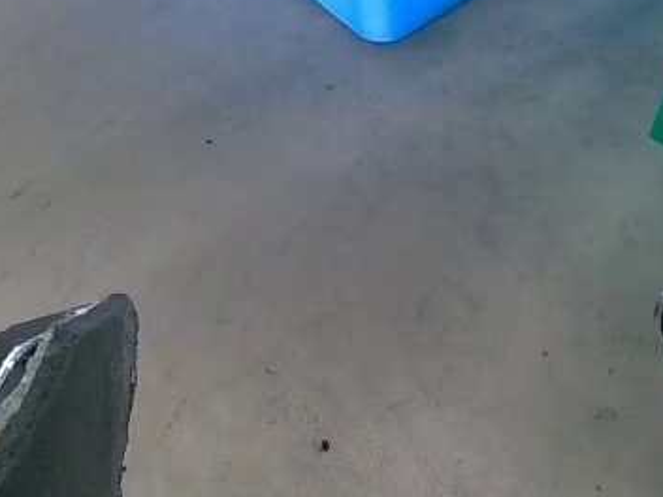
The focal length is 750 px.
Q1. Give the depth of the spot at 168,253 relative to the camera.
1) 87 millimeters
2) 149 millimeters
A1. 2

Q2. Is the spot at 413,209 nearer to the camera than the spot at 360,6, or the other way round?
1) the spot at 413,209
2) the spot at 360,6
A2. 1

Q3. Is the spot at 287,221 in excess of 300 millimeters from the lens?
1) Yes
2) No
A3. 2

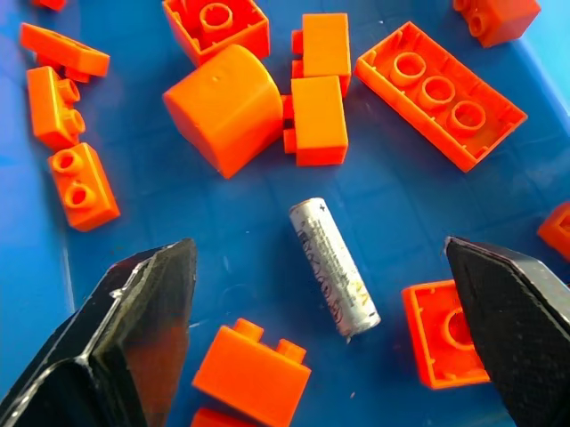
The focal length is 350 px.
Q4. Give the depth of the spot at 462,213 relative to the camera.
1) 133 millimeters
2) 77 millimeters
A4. 1

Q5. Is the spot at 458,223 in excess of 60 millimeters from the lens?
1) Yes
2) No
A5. 1

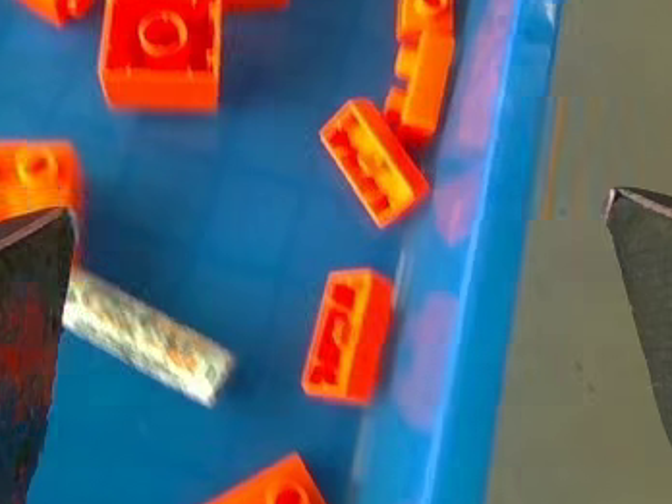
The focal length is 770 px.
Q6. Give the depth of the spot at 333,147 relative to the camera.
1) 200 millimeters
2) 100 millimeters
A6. 1

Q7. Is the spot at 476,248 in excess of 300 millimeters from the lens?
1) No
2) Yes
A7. 1

